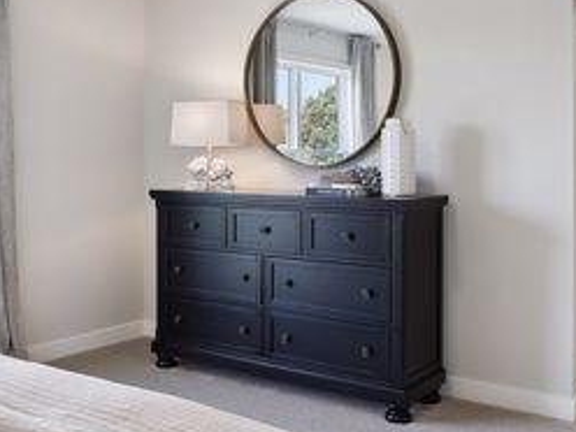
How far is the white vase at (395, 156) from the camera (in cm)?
374.8
